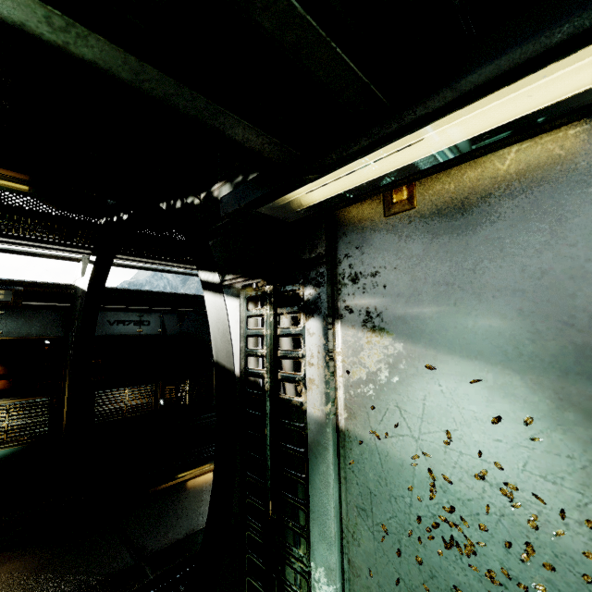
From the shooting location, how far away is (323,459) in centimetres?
139

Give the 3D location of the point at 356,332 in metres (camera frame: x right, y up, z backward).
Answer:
(0.28, -0.17, -1.35)

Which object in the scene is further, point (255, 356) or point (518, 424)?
point (255, 356)

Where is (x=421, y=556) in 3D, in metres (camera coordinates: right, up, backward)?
(0.46, -0.96, -1.09)

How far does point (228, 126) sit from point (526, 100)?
0.87m

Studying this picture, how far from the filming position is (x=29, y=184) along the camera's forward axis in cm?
421

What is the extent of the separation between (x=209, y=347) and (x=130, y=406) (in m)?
2.55

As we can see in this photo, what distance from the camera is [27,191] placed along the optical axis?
427cm

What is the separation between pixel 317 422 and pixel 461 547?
2.23ft

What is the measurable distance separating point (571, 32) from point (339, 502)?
170cm

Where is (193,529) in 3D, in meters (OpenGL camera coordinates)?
(-1.32, -3.02, -3.82)

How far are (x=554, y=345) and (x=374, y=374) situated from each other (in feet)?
2.02

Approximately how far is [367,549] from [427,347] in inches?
35.3

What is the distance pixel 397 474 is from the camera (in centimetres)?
117

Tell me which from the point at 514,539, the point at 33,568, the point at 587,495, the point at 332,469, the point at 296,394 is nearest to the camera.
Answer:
the point at 587,495

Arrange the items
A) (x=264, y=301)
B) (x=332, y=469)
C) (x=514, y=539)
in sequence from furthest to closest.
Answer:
(x=264, y=301)
(x=332, y=469)
(x=514, y=539)

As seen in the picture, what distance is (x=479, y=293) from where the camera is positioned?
101 cm

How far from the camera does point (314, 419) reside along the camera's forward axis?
145 centimetres

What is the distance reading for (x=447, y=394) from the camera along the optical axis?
1063 mm

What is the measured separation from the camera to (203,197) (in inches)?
95.7

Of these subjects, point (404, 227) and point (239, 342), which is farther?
point (239, 342)

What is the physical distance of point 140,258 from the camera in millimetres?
6027

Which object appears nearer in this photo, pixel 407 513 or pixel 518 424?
pixel 518 424
